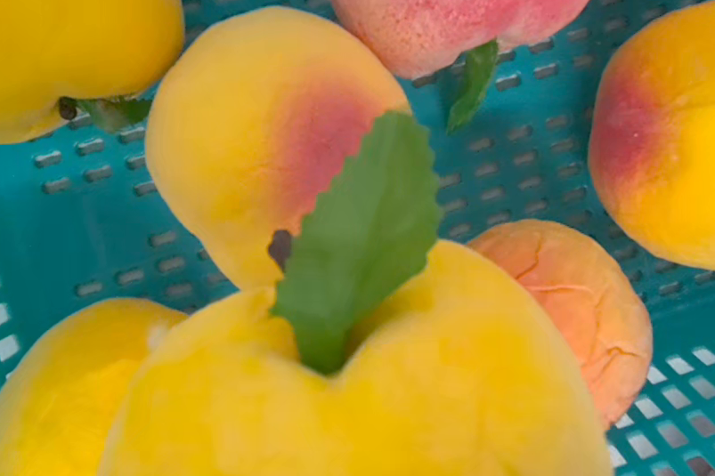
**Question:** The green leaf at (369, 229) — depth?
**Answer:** 0.08 m

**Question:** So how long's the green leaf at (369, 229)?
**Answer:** 0.03 m

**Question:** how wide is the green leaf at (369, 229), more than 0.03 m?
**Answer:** No

